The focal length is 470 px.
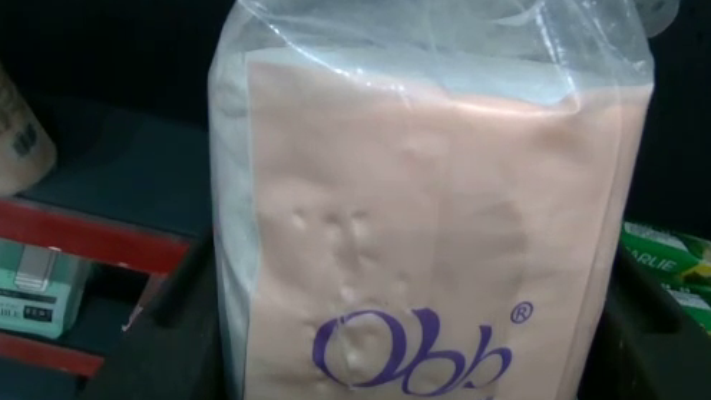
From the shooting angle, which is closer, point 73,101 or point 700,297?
point 700,297

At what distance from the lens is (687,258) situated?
409 mm

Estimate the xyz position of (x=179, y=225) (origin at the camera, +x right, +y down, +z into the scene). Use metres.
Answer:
(-0.155, 0.023, 0.419)

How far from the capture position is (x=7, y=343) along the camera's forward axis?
74.1cm

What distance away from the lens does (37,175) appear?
1.391 feet

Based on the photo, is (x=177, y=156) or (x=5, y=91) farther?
(x=177, y=156)

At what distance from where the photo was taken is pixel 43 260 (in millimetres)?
745

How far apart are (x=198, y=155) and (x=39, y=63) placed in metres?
0.195

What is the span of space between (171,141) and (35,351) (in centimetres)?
50.6

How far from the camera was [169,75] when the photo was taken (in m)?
0.482

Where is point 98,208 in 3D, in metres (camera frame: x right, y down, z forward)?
(-0.229, 0.008, 0.422)

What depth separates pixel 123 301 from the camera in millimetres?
797

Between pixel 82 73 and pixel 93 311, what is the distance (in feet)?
1.481

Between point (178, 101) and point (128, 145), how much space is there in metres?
0.068

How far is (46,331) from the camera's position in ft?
2.406

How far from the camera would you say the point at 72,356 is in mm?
747

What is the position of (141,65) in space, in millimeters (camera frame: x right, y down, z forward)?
(-216, -136, 480)

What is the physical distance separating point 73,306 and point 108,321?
0.058 m

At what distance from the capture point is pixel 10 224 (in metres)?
0.423

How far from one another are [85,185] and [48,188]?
31mm
